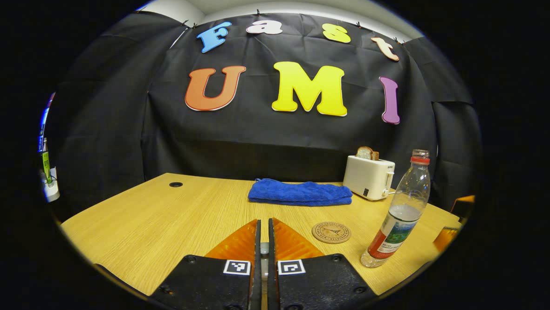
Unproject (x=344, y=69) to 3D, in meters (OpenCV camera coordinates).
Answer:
(0.352, -0.479, 0.568)

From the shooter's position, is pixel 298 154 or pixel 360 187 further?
pixel 298 154

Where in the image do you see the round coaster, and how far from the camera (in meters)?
[331,232], 0.267 meters

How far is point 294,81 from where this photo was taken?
585mm

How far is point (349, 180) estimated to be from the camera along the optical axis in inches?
21.77

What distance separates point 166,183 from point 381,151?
963mm

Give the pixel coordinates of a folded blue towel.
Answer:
(299, 193)

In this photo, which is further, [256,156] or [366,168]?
[256,156]

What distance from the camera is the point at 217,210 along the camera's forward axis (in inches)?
13.16

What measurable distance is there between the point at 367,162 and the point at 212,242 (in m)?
0.530

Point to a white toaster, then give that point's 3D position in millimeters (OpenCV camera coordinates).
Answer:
(369, 176), at (333, 83, 441)

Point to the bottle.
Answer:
[401,212]

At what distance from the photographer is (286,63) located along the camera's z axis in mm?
579

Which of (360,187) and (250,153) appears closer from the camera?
(360,187)

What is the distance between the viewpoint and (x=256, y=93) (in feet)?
1.960

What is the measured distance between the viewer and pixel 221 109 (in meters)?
0.590

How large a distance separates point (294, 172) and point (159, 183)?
55.2 centimetres

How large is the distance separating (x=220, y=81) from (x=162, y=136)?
0.414m

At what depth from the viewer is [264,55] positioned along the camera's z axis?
591mm

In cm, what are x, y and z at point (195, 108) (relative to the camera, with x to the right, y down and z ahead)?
(-35.6, -24.6, 58.2)

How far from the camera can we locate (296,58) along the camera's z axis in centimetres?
57.8
